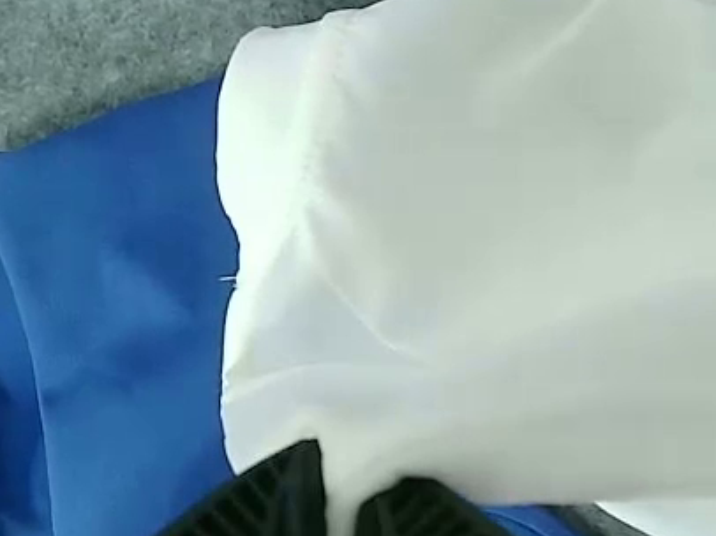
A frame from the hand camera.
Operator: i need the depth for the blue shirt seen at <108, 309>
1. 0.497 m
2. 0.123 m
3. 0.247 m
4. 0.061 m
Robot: 3
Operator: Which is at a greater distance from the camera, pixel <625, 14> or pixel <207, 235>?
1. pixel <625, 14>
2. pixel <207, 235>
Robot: 2
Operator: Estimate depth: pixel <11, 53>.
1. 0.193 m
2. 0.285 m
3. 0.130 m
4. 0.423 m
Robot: 2
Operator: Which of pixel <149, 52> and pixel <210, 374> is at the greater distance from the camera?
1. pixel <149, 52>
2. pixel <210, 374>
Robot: 1
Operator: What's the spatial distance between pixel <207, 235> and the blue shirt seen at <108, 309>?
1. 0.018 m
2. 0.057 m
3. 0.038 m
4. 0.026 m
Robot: 3
